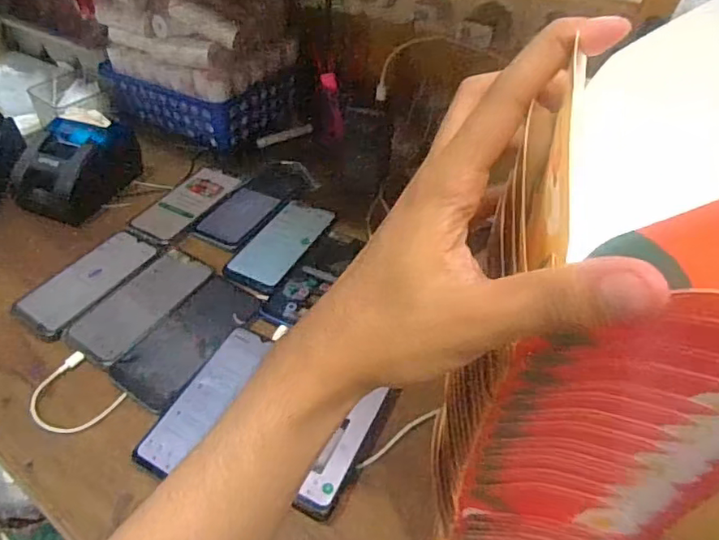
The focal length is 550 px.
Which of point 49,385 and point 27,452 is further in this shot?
point 49,385

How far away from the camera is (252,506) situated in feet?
0.747

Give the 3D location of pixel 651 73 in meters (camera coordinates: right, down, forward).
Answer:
(0.116, -0.080, 0.240)

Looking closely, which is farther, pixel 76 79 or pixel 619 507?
pixel 76 79

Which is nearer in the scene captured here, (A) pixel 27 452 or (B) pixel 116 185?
(A) pixel 27 452

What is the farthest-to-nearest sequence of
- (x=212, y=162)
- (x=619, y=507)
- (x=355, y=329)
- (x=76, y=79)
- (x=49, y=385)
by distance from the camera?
(x=76, y=79) → (x=212, y=162) → (x=49, y=385) → (x=619, y=507) → (x=355, y=329)

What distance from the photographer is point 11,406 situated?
0.497m

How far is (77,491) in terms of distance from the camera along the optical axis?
472mm

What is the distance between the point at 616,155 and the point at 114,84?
0.834m

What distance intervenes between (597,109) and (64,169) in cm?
66.7

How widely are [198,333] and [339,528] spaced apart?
0.233 metres

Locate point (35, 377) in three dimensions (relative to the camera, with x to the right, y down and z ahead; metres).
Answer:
(-0.327, 0.109, 0.522)

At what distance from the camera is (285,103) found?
878mm

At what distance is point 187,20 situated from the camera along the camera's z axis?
0.735 m

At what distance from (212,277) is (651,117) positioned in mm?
481

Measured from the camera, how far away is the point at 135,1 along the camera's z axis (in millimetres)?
785

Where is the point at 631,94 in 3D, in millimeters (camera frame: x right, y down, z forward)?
(110, -73, 244)

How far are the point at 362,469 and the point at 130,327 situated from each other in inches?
10.95

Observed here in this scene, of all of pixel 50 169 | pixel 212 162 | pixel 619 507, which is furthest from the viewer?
pixel 212 162

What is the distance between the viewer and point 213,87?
767 mm

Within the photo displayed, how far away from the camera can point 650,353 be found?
206 mm

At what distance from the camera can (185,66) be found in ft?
2.558

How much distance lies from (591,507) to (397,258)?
0.608 ft
